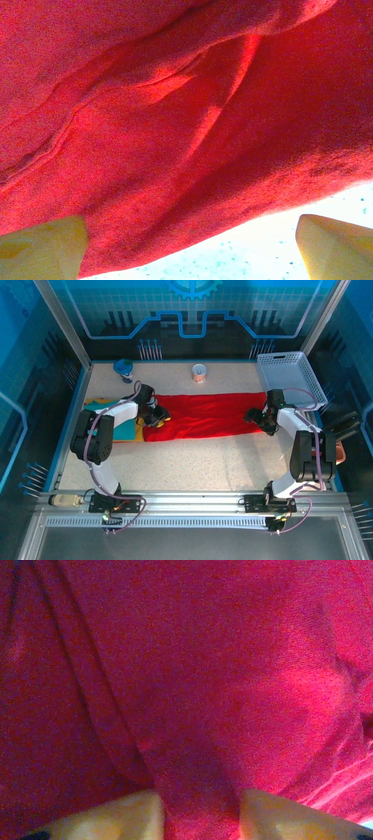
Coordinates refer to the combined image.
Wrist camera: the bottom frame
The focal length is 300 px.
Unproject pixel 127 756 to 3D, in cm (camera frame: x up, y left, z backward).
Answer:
(-1.7, 1.7, -8.8)

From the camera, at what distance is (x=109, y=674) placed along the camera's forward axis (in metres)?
0.08

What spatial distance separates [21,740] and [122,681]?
0.03 metres

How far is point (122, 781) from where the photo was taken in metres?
0.09

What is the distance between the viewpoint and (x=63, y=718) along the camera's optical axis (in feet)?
0.26

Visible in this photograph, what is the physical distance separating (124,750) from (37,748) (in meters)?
0.02

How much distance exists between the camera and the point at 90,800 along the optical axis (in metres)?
0.09

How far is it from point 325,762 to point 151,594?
107 mm

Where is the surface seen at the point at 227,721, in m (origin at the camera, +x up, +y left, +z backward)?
(-0.007, -0.014, -0.098)

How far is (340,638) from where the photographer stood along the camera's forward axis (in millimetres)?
124

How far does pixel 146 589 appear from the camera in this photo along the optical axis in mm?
76

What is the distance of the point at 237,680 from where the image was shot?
0.319 feet

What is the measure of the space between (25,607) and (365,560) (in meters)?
0.13

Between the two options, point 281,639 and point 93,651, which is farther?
point 281,639

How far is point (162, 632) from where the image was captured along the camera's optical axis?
81mm
